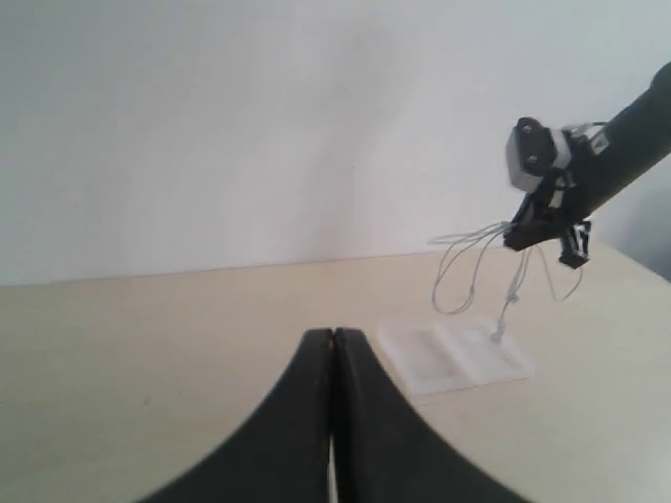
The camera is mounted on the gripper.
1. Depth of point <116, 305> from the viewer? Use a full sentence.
Point <116, 305> appears at a camera distance of 672 mm.
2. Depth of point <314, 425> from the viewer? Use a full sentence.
Point <314, 425> appears at a camera distance of 77 mm.
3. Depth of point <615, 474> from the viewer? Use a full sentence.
Point <615, 474> appears at a camera distance of 549 mm.
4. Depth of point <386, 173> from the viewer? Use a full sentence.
Point <386, 173> appears at a camera distance of 812 mm.
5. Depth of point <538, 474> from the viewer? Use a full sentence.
Point <538, 474> appears at a camera distance of 534 mm.
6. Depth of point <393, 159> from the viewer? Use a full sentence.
Point <393, 159> appears at a camera distance of 805 mm.
